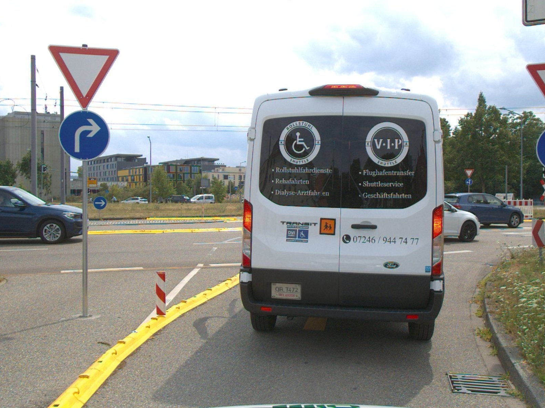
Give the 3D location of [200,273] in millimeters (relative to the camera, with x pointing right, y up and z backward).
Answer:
(-1363, -1261, -10520)

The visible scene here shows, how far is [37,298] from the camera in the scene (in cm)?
807

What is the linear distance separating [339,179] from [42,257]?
976 centimetres

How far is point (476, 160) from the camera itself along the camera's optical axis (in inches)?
2420

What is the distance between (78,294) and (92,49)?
350 centimetres

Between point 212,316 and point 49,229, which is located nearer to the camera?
point 212,316

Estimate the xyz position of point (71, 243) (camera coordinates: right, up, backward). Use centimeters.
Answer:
(-582, -108, -1612)

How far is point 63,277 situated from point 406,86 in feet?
24.4

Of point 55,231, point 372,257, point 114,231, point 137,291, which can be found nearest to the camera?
point 372,257

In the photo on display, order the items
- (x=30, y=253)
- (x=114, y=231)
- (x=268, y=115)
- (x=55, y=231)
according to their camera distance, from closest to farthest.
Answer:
(x=268, y=115)
(x=30, y=253)
(x=55, y=231)
(x=114, y=231)

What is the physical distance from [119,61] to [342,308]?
4.22 meters

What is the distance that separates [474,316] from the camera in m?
7.02

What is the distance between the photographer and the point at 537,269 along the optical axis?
9528 millimetres

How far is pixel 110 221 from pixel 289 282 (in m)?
20.6

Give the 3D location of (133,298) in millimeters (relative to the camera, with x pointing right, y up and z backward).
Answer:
(-1988, -1287, -7943)

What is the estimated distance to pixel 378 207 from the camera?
16.5 ft

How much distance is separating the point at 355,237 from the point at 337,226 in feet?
0.64

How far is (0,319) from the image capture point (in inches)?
260

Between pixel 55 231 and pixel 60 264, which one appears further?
pixel 55 231

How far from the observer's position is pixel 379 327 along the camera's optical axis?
6.42m

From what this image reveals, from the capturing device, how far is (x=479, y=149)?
6035cm

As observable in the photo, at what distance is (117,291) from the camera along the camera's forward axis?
28.1 ft

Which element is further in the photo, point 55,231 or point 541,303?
point 55,231
